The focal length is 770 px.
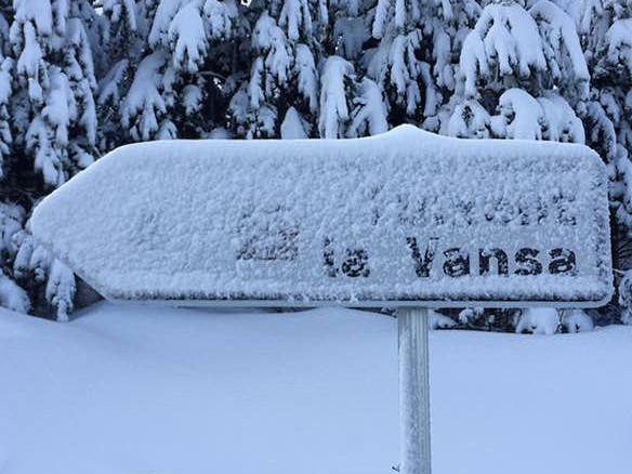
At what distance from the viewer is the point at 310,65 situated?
7282mm

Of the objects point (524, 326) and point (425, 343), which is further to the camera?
point (524, 326)

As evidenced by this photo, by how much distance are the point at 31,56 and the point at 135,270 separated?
5.38 metres

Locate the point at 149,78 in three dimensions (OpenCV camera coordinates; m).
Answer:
(-1.55, -1.48, 7.14)

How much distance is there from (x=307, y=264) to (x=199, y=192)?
283 mm

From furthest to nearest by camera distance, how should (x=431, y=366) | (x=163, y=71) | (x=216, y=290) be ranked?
(x=163, y=71)
(x=431, y=366)
(x=216, y=290)

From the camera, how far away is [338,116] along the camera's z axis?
6913 mm

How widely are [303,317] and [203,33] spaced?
2.71 m

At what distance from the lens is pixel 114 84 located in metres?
7.35

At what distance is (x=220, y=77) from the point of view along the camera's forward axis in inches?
298

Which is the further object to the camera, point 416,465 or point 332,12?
point 332,12

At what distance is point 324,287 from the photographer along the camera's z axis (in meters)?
1.58

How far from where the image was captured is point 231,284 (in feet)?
5.22

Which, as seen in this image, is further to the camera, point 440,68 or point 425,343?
point 440,68

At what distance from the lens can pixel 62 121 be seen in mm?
6414

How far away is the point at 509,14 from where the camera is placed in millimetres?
6837

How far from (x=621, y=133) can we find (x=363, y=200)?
711 centimetres

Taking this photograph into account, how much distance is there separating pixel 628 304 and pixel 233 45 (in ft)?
15.4

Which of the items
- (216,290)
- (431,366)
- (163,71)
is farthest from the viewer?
(163,71)

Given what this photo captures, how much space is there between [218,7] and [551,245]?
6021mm

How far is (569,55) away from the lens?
7.01m

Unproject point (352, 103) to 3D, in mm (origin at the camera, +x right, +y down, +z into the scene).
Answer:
(344, -1271, 7298)

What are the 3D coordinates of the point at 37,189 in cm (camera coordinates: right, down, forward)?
(-247, -42, 679)
